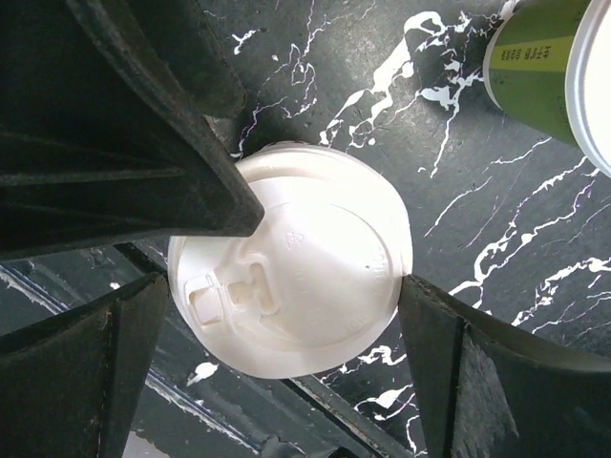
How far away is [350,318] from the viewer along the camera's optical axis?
0.472 ft

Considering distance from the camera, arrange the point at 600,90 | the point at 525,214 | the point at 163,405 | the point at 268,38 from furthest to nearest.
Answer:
the point at 163,405, the point at 525,214, the point at 268,38, the point at 600,90

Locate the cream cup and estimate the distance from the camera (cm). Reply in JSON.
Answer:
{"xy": [290, 258], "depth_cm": 13.4}

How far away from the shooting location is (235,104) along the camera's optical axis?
0.548ft

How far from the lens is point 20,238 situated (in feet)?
0.305

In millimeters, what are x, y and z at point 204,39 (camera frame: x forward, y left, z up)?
(142, 35, 65)

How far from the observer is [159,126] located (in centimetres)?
9.0

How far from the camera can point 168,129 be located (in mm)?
91

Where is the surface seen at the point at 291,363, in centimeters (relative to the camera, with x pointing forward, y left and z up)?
(14.9, 0.5, -4.8)

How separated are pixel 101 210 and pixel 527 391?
0.333ft

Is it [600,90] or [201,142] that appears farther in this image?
[600,90]

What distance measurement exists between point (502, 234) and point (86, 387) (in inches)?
9.99

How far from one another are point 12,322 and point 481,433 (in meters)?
0.312

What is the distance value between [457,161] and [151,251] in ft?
0.662

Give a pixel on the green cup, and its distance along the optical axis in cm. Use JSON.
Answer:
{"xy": [544, 66], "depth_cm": 16.0}

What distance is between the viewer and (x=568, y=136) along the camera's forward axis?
0.542 ft

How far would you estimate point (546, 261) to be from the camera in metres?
0.279

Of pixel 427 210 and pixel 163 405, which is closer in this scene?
pixel 427 210

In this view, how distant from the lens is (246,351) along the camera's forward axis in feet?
0.476
